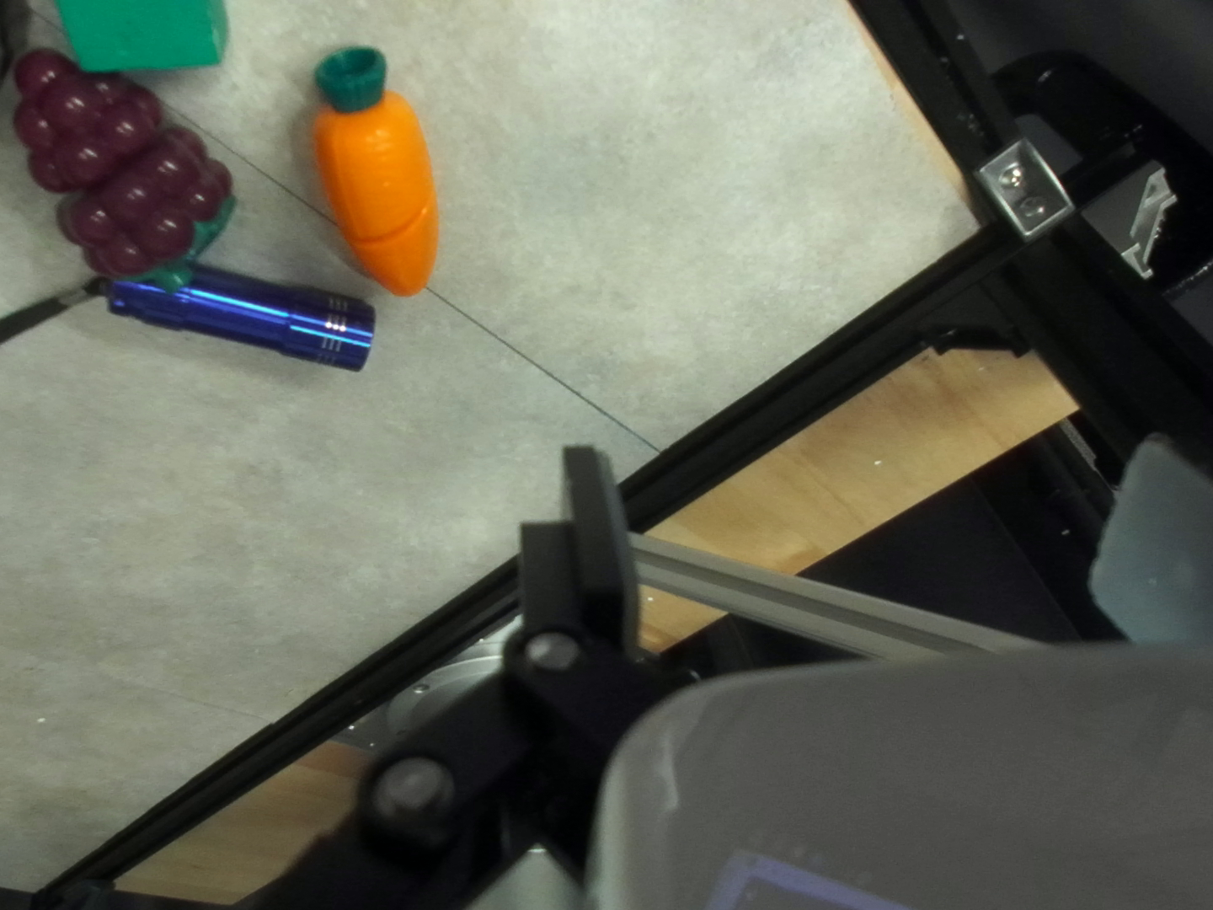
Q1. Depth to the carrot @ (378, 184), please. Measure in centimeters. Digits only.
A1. 27.1

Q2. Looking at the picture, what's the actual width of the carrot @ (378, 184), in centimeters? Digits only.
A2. 3.3

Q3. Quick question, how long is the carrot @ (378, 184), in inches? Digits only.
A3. 3.1

